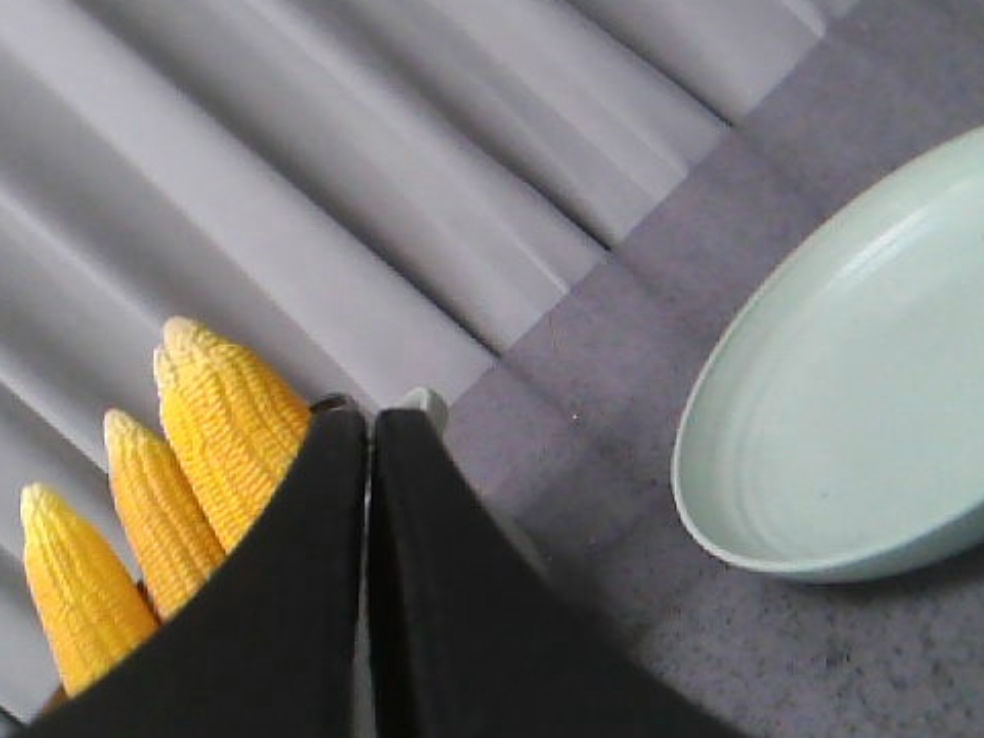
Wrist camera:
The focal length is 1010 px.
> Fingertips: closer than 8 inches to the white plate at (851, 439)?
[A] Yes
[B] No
B
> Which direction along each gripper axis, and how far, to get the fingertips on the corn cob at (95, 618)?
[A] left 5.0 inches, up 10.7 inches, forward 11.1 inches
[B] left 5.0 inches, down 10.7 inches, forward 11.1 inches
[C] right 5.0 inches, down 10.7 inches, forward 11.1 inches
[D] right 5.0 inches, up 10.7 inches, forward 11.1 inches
B
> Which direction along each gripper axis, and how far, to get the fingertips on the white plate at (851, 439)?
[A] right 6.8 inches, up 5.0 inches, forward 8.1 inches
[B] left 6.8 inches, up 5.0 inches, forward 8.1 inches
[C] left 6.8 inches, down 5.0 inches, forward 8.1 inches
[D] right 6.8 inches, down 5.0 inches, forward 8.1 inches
D
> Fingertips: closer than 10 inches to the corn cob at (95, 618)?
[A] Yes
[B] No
B
